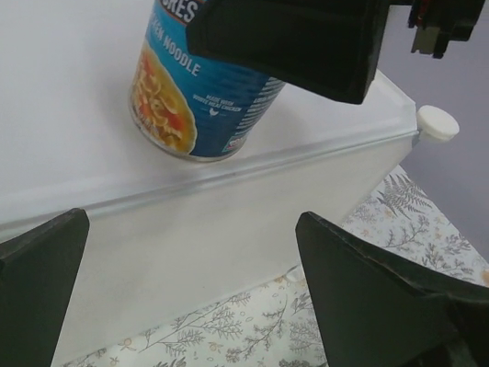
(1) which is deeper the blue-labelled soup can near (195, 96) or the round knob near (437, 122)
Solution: The round knob
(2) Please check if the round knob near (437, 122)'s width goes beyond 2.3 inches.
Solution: No
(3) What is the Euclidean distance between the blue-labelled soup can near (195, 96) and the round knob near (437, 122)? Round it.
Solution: 9 inches
